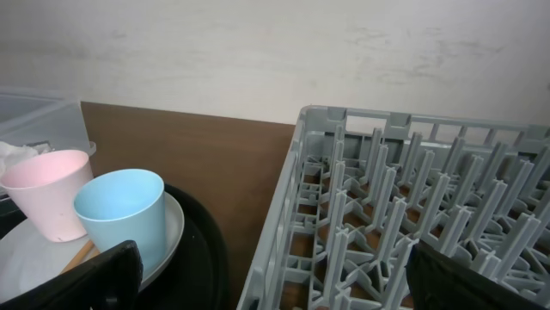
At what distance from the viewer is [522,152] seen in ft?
1.29

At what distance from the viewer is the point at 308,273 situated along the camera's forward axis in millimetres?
270

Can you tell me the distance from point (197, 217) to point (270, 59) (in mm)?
376

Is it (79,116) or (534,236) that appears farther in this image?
(79,116)

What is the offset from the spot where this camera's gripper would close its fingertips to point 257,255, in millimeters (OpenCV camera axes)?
(-10, 31, 89)

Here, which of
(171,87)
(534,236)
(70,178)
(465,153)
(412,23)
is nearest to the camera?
(70,178)

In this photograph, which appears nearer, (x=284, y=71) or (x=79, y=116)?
(x=79, y=116)

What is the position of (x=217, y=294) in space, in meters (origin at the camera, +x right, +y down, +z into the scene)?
(-0.049, 0.125, 0.248)

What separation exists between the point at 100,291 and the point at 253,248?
10.11 inches

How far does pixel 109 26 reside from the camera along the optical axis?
0.63 m

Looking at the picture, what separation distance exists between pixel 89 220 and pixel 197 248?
0.383 ft

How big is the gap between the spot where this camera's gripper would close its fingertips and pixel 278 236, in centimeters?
12.8

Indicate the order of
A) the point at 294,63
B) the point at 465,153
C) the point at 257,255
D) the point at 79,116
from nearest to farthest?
the point at 257,255
the point at 465,153
the point at 79,116
the point at 294,63

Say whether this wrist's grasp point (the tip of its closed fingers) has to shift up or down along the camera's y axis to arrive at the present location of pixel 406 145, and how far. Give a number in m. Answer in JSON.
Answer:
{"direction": "up", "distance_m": 0.048}

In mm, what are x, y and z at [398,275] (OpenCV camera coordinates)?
(101, 97, 223)

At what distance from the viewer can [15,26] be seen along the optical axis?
2.248 ft

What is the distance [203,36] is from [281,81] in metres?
0.19

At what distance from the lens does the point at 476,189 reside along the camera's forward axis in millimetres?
395

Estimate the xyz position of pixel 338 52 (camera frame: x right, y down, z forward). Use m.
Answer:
(0.129, -0.200, 0.545)

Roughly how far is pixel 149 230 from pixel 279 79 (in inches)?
17.02

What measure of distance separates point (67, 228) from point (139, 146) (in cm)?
25.2

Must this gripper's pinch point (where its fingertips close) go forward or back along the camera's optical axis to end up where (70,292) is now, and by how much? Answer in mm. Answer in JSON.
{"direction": "back", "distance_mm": 32}

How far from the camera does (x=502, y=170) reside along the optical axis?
390mm

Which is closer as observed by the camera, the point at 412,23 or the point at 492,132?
the point at 492,132

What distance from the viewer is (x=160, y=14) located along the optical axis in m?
0.59

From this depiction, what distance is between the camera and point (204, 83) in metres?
0.64

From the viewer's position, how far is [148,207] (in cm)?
24.2
